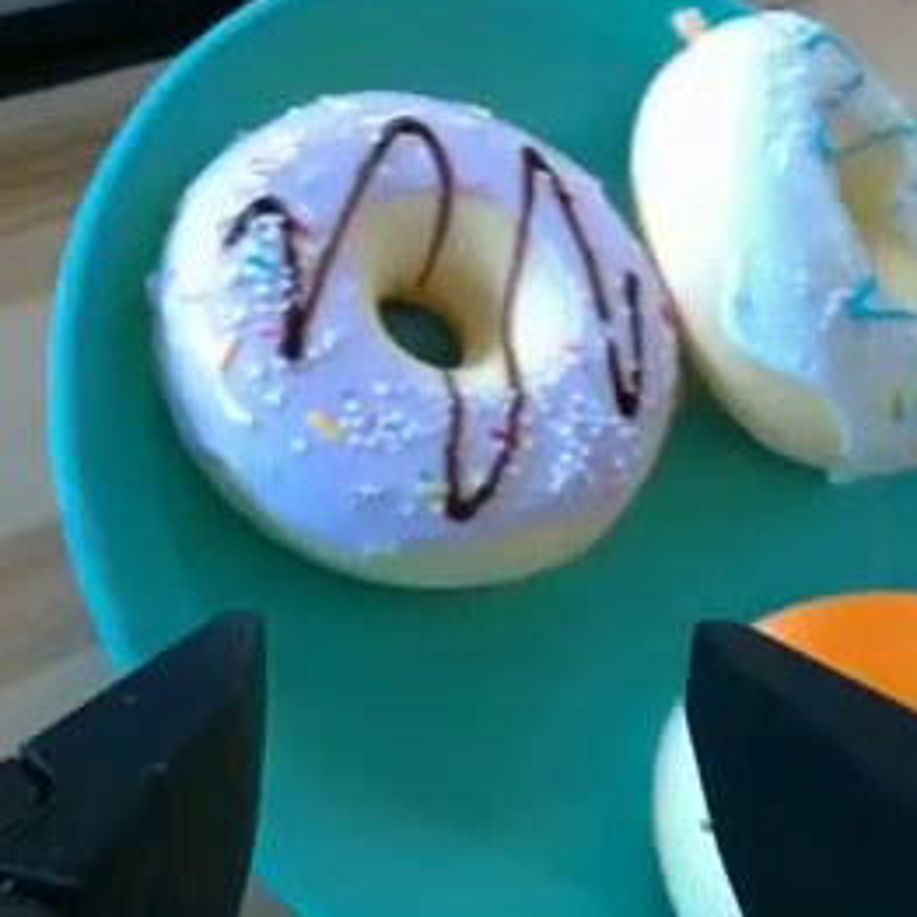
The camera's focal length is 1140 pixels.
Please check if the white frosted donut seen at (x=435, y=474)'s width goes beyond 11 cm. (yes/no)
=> no
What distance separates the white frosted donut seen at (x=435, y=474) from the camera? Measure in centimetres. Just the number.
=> 15.6
